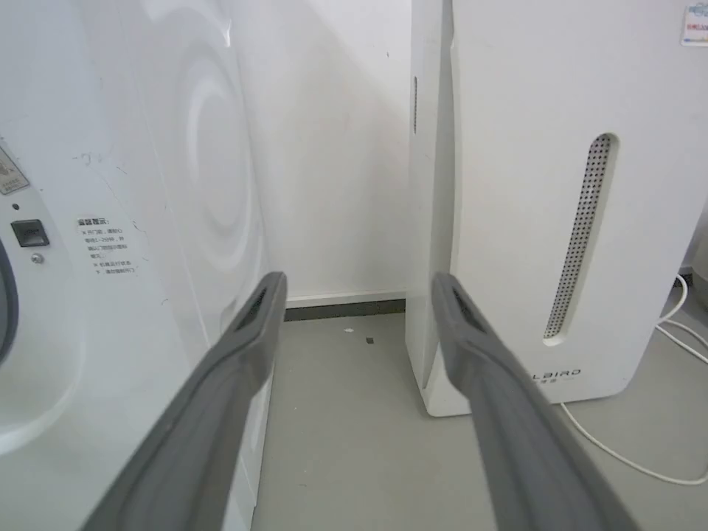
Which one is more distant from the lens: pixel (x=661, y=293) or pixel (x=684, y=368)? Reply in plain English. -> Looks like pixel (x=684, y=368).
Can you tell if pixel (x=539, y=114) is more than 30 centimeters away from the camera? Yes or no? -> Yes.
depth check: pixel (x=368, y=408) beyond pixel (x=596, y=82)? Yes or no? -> Yes.
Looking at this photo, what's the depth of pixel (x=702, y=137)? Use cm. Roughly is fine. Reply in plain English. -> Maybe 43 centimeters.
